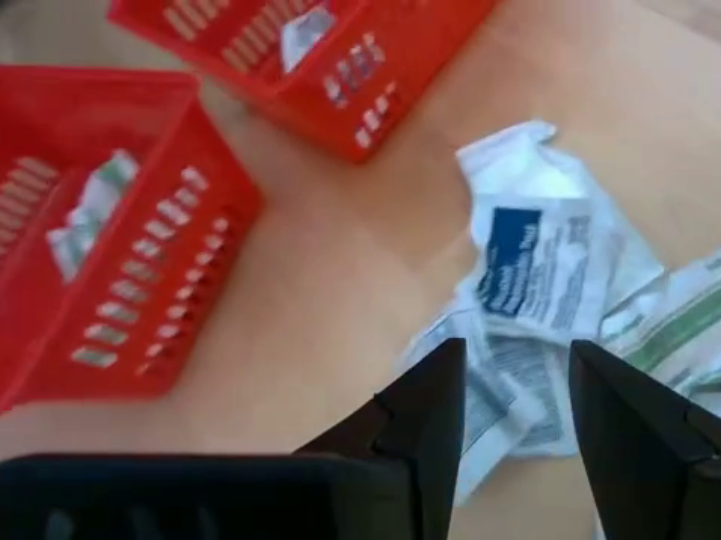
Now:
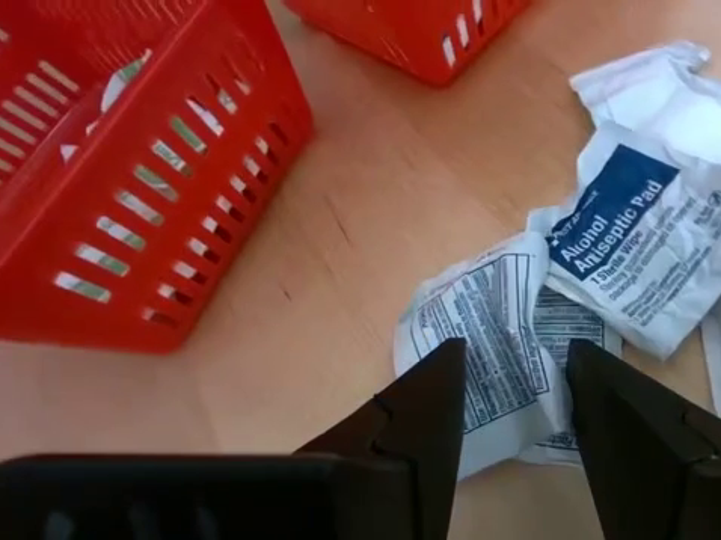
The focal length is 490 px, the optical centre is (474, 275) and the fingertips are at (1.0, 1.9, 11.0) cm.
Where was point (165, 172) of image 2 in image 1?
[147, 262]
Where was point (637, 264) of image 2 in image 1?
[546, 290]
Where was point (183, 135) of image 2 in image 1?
[159, 230]
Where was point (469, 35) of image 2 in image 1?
[378, 121]
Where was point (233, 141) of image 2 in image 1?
[196, 226]
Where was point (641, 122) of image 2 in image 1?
[507, 188]
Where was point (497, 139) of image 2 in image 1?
[406, 203]
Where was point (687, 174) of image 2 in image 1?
[548, 211]
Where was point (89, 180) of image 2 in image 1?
[92, 281]
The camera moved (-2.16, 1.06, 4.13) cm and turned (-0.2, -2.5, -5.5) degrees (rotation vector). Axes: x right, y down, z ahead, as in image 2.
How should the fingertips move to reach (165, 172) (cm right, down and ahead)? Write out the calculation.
In image 1: (147, 262)
Lens distortion: small
Without the rotation = (147, 262) rotated by (0.2, 2.5, 5.5) degrees = (180, 231)
Disparity in y = 231 - 172 = 59 px
Pixels from centre = 231 - 275 = -44 px
Depth = (focal length * move down - pixels from centre * move ahead) / disparity = (490 * 1.06 - (-44) * 4.13) / 59 = (519.4 - (-181.72)) / 59 = 701.12 / 59 = 11.9 cm
Right of the camera = (x - centre x) * depth / focal length = (165 - 474) * 11.9 / 490 = -7.5 cm
Down from the camera = (y - centre y) * depth / focal length = (172 - 275) * 11.9 / 490 = -2.5 cm
Offset = (right, down, depth) - fingertips = (-7.5, -2.5, 11.9) - (1.0, 1.9, 11.0) = (-8.5, -4.4, 0.9) cm
If I closed now, would that point be between the fingertips? no
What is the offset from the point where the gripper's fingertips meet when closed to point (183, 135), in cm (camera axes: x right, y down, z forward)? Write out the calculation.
In image 1: (159, 230)
Lens distortion: small
Without the rotation = (159, 230) rotated by (0.2, 2.5, 5.5) degrees = (194, 201)
Disparity in y = 201 - 135 = 66 px
Pixels from centre = 201 - 275 = -74 px
Depth = (focal length * move down - pixels from centre * move ahead) / disparity = (490 * 1.06 - (-74) * 4.13) / 66 = (519.4 - (-305.62)) / 66 = 825.02 / 66 = 12.5 cm
Right of the camera = (x - centre x) * depth / focal length = (183 - 474) * 12.5 / 490 = -7.4 cm
Down from the camera = (y - centre y) * depth / focal length = (135 - 275) * 12.5 / 490 = -3.6 cm
Offset = (right, down, depth) - fingertips = (-7.4, -3.6, 12.5) - (1.0, 1.9, 11.0) = (-8.4, -5.5, 1.5) cm
If I closed now, would that point be between the fingertips? no
